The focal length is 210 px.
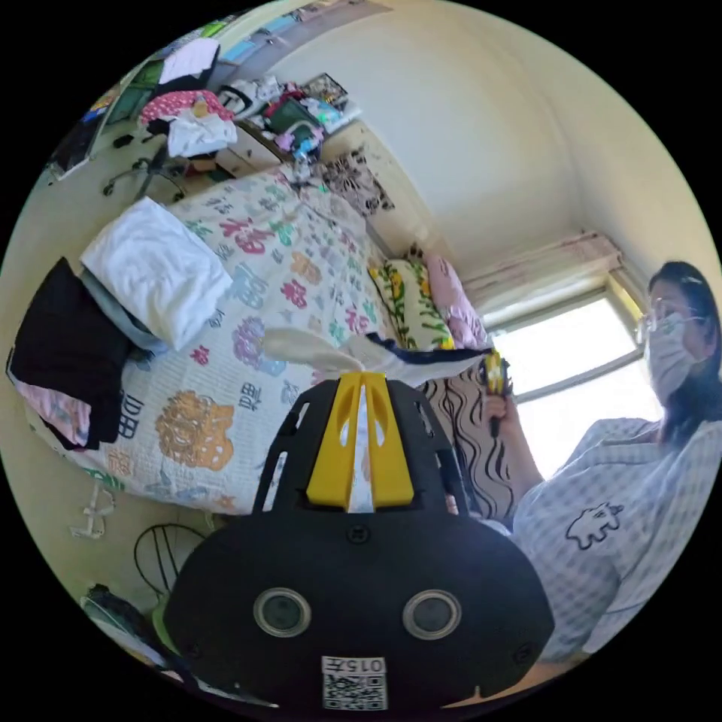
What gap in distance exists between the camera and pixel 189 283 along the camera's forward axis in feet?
0.998

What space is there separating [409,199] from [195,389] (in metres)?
2.031

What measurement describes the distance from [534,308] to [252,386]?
2.121 m

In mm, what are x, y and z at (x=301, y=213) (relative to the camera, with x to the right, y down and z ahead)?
(-335, -831, 923)

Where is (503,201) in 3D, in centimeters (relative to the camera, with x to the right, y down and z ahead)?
(129.1, -155.1, 132.4)

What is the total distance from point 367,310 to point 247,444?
35.92 inches

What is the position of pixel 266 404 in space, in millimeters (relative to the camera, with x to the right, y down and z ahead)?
(-252, 92, 505)

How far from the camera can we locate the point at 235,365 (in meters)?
0.467

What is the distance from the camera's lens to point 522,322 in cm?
155.7

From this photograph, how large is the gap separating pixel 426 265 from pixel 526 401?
138.1cm

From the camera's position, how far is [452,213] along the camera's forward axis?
1.559 metres

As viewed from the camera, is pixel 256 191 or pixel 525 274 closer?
pixel 256 191

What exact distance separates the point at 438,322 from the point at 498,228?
1435 millimetres

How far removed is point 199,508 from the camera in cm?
30.4

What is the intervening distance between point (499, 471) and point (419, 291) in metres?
1.205

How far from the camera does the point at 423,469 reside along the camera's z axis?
0.223 ft

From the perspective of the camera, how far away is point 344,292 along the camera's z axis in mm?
1002

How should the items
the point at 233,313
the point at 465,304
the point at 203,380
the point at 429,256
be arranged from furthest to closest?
the point at 429,256 → the point at 465,304 → the point at 233,313 → the point at 203,380

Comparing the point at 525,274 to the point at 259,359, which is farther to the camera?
the point at 525,274

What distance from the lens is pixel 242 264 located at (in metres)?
0.551

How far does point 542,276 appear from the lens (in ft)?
4.255

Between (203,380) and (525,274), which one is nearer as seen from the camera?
(203,380)

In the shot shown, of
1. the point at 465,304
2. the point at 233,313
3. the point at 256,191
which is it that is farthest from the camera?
the point at 465,304
